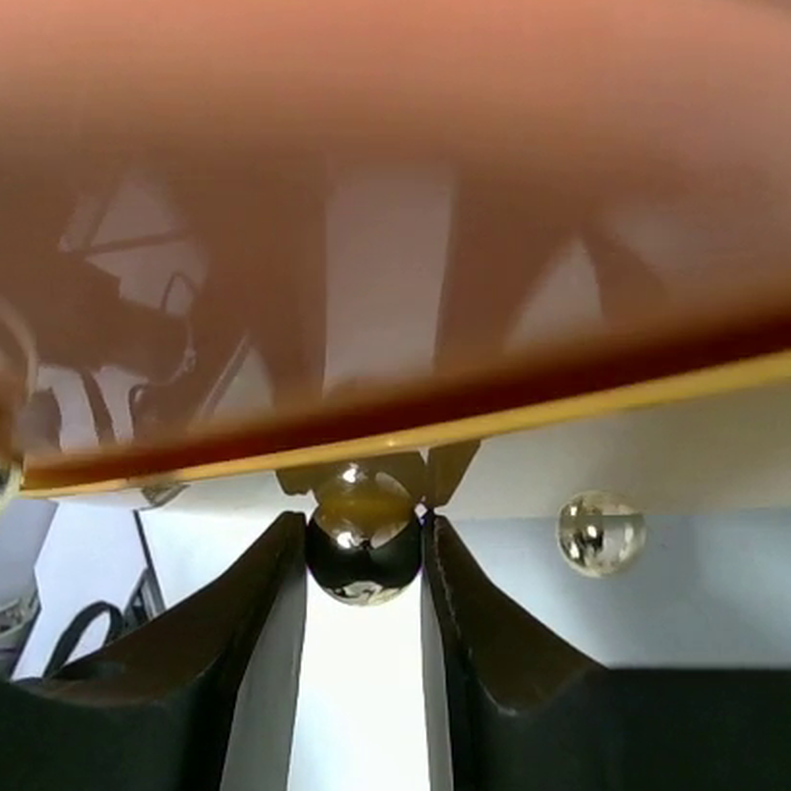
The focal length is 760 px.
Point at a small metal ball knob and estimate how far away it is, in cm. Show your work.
Location: (602, 533)
Endpoints: (558, 535), (645, 535)
Size in pixels = 645 − 558 = 87 px
Actual size ≈ 2.1 cm
Depth = focal length × actual size / size in pixels = 760 × 2.1 / 87 = 18.3 cm
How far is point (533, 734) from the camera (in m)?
0.045
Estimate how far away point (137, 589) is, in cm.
56.0
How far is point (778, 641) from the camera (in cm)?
21.3
